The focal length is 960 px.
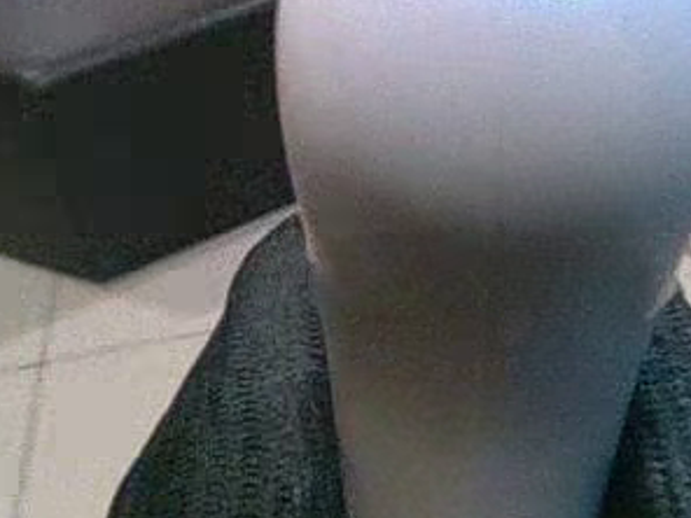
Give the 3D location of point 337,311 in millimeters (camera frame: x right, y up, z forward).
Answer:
(0, -3, 55)

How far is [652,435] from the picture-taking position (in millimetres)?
65

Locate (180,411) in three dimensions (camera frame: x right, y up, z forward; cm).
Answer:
(-1.2, -1.1, 6.9)

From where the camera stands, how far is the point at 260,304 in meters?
0.070

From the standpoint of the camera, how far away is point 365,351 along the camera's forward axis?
2.19 inches

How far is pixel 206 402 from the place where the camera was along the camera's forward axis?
0.066 metres

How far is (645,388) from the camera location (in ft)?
0.218

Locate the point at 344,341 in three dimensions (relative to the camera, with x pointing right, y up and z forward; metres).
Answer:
(0.000, -0.005, 0.056)

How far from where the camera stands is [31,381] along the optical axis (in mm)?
1031

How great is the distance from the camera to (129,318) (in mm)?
1095

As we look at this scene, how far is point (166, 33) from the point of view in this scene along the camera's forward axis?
1025 mm

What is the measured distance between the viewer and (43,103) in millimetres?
985
